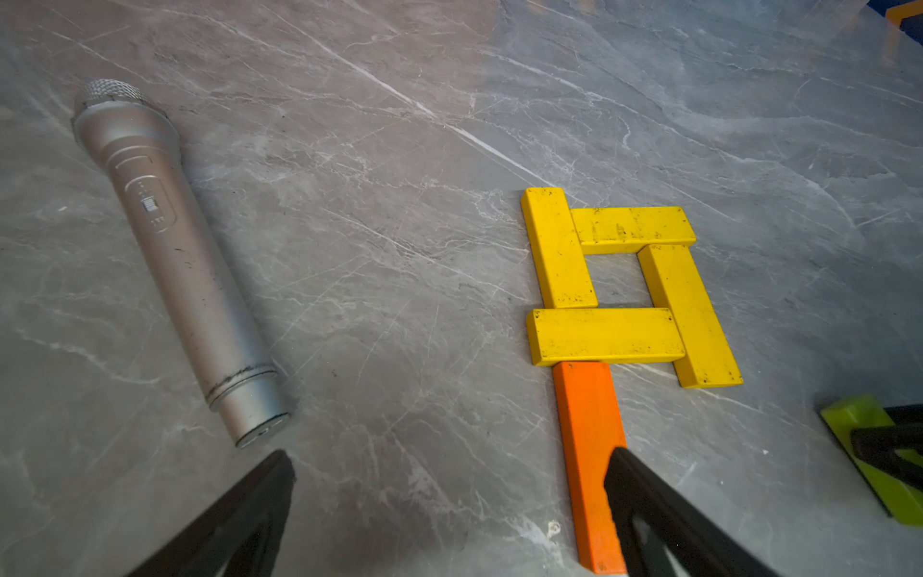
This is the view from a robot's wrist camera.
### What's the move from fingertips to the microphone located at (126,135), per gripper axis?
7.5 inches to the left, then 2.9 inches up, then 5.6 inches forward

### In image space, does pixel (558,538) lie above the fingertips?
no

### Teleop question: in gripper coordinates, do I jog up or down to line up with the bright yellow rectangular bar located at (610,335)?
down

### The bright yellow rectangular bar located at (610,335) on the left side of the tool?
no

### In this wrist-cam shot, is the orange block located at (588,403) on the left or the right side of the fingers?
right

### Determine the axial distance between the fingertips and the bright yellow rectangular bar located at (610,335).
around 3.8 inches

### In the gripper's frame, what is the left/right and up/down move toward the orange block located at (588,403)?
2.9 inches to the right, then 1.9 inches down

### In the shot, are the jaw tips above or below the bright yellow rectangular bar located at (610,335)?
below

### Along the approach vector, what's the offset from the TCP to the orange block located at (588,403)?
around 2.7 inches

